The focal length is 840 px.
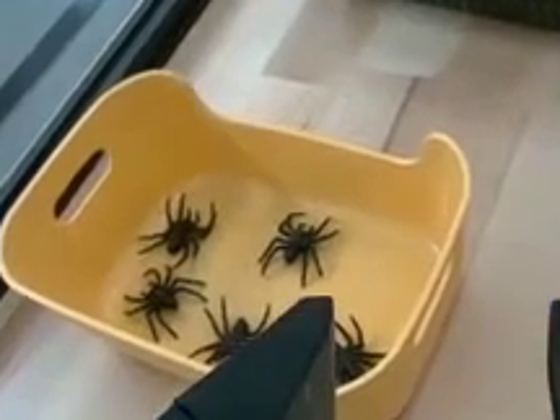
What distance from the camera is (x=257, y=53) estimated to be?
0.41 meters

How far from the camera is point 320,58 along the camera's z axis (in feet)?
1.31

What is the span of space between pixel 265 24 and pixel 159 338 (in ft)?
0.58

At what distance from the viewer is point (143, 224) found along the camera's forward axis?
0.36 metres

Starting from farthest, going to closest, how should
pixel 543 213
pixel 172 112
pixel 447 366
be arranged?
pixel 172 112, pixel 543 213, pixel 447 366

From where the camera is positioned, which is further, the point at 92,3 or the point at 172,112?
the point at 92,3

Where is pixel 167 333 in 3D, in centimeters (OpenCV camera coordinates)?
(-4.2, 4.7, 32.7)

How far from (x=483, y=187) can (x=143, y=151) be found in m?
0.14

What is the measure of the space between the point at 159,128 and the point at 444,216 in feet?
0.40

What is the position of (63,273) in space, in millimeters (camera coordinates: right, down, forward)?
(-80, 23, 324)

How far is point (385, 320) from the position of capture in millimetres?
305

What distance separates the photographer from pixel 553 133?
1.105 feet

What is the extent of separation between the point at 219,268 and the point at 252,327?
0.03 meters

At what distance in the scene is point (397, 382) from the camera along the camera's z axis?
256 mm

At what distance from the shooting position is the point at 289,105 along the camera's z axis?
1.270 ft

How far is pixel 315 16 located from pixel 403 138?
0.10m

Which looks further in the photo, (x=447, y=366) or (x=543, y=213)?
(x=543, y=213)

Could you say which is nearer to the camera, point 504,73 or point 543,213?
point 543,213

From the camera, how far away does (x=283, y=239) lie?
335mm

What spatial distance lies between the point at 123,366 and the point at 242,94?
0.14 metres

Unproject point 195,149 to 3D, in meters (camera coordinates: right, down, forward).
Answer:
(-0.034, -0.025, 0.354)

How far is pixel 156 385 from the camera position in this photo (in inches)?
12.67

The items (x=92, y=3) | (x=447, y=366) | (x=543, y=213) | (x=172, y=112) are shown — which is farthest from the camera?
(x=92, y=3)
